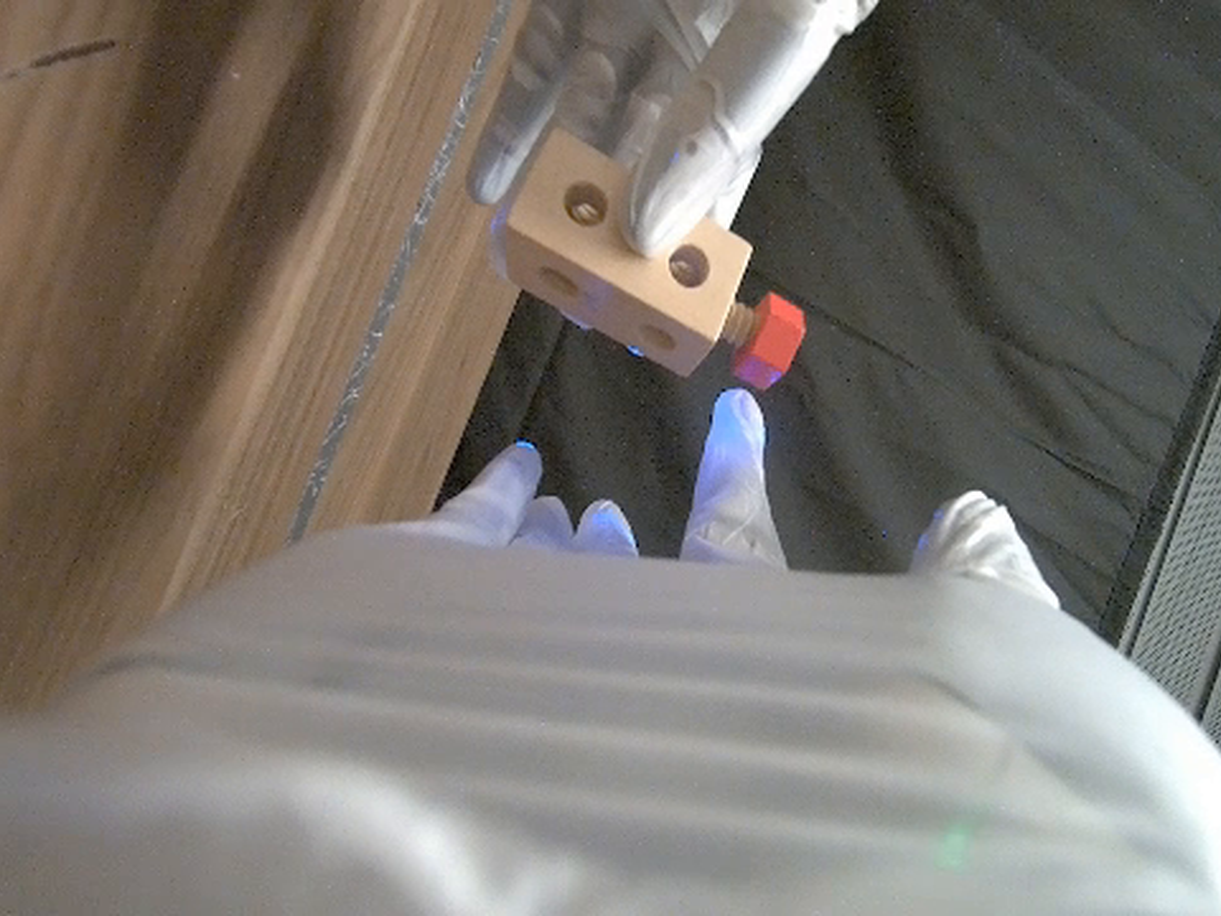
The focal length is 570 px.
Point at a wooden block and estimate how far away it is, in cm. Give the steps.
Position in the image: (655, 301)
Opposite edges: (517, 194), (724, 320)
Apparent span = √((724 − 517)² + (320 − 194)²) = 242 px
True span ≈ 6.3 cm
Distance from the camera = focal length × true span ÷ apparent span = 570 × 6.3 ÷ 242 = 14.8 cm
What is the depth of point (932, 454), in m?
0.675
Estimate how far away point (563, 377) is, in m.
0.602
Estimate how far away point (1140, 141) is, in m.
0.702
